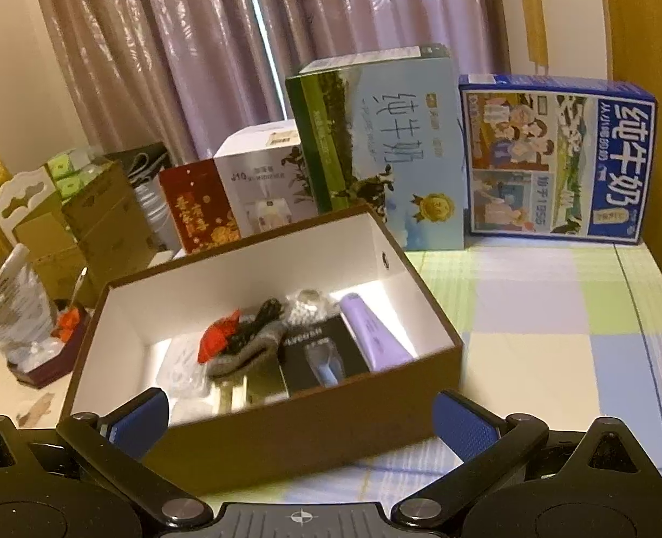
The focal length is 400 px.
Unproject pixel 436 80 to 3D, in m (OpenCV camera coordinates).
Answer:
(0.124, -0.218, 0.422)

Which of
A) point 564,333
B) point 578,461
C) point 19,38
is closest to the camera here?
point 578,461

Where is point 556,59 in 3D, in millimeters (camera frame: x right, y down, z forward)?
(488, -452, 683)

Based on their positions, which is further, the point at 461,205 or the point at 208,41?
the point at 208,41

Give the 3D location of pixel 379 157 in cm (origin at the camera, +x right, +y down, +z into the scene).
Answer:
(6.3, -14.1, 49.9)

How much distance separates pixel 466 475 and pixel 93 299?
1.302 meters

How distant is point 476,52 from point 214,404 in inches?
52.35

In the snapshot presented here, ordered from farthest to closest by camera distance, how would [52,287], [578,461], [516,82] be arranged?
[52,287] > [516,82] > [578,461]

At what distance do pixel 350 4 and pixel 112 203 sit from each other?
104.5 cm

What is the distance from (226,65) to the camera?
53.40 inches

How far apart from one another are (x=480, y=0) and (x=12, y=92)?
74.67 inches

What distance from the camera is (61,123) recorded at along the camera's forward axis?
154.3 cm

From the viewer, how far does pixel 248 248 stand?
468 mm

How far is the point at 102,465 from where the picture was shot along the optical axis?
0.062 meters

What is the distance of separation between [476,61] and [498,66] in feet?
0.286

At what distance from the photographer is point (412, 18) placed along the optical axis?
1.139 m

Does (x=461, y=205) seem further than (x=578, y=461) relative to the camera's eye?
Yes

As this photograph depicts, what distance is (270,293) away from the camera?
50.9 cm

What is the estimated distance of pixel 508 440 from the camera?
0.077 metres

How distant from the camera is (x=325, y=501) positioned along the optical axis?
1.017 ft

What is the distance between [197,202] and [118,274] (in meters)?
0.782

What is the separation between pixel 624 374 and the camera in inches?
13.21

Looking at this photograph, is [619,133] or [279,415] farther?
[619,133]
